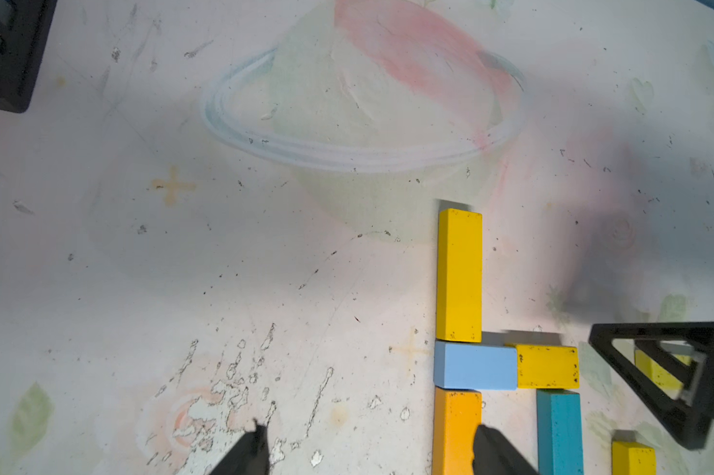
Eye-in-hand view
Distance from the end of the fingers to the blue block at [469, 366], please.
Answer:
149 mm
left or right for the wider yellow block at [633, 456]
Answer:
right
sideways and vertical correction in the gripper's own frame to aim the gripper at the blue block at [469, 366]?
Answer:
right: 68 mm / down: 82 mm
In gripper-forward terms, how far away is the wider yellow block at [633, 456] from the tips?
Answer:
99 mm
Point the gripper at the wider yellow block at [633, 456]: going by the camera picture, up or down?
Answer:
down
